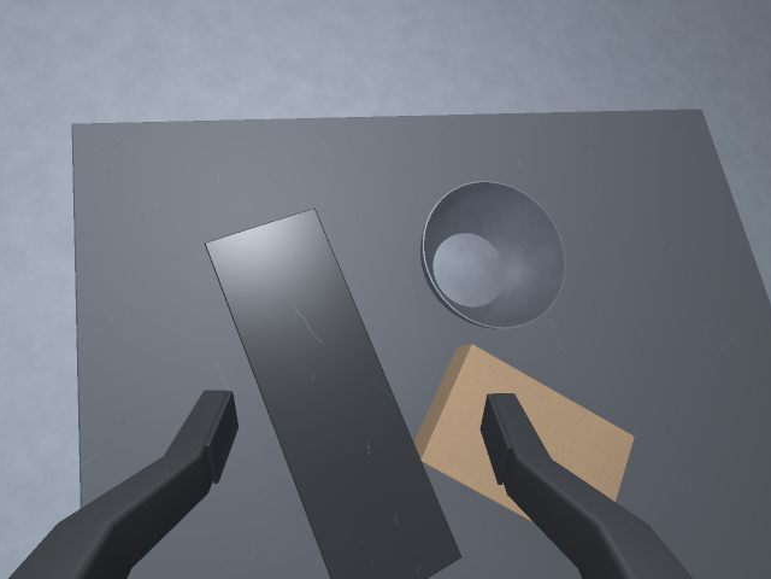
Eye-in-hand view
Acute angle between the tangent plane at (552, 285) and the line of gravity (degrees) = 13 deg
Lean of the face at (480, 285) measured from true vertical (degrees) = 90 deg
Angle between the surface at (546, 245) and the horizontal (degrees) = 72 deg
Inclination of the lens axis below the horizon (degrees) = 72 deg
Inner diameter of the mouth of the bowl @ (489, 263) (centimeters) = 14.5 cm
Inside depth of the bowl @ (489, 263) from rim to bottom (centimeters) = 6.2 cm
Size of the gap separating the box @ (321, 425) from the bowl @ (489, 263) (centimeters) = 9.4 cm
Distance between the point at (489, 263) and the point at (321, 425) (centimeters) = 29.5 cm
